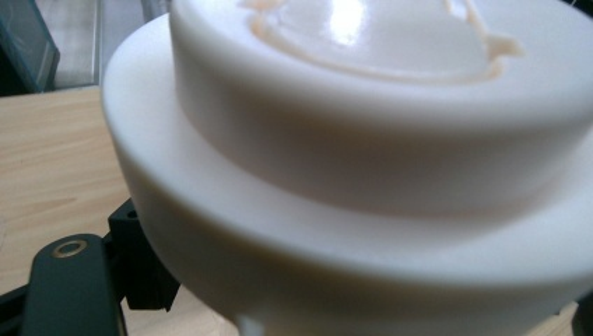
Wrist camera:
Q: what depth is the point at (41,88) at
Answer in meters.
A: about 1.357 meters
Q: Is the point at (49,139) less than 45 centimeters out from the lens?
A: yep
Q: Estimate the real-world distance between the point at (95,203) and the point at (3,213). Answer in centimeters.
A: about 7.0 centimeters
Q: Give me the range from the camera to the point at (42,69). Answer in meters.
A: about 1.437 meters
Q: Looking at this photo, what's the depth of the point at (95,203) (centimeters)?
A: about 27.2 centimeters
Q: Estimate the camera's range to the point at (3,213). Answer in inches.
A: about 10.1 inches
